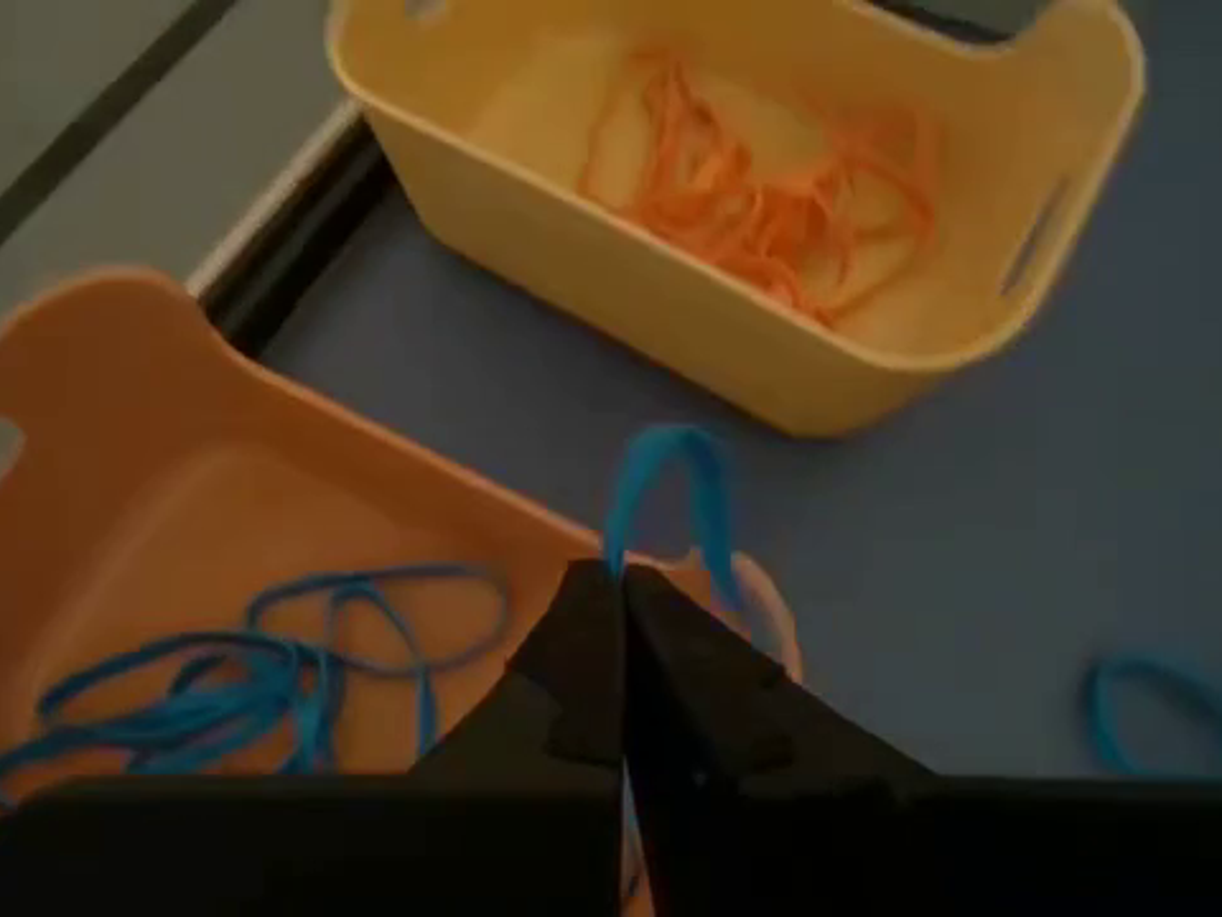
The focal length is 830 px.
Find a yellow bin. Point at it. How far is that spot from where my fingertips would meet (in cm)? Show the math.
Where the fingertips would meet: pixel (629, 610), depth ≈ 11.0 cm
Yellow bin: pixel (477, 75), depth ≈ 29.7 cm
Forward = object depth − fingertip depth = 29.7 − 11.0 = 18.7 cm
Right of the fingertips ≈ -3.7 cm
Down from the fingertips ≈ -16.0 cm
Total distance = √(forward² + right² + down²) = √(18.7² + (-3.7)² + (-16.0)²) = 24.9 cm
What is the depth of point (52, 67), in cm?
137.0
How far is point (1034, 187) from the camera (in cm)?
24.1
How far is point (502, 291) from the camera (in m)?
0.29
